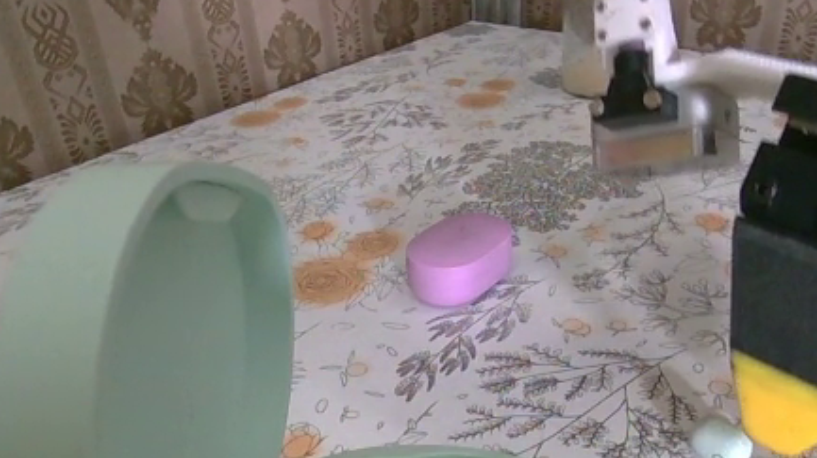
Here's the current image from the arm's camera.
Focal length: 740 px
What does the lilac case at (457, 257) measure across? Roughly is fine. 2 inches
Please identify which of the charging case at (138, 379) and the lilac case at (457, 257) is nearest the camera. The charging case
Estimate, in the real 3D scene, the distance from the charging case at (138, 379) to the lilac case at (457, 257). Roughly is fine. 11 inches
